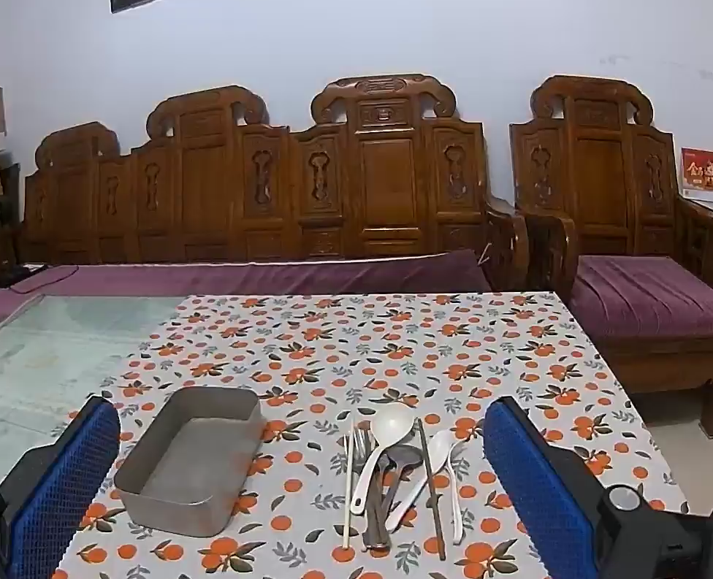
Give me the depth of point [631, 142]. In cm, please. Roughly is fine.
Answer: approximately 140 centimetres
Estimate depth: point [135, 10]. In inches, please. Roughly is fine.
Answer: approximately 59 inches
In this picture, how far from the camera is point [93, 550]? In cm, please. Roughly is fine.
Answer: approximately 35 centimetres
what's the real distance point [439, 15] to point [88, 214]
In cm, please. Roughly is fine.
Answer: approximately 168 centimetres
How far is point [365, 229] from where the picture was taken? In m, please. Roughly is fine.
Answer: approximately 1.59 metres
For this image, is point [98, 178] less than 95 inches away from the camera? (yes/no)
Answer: yes
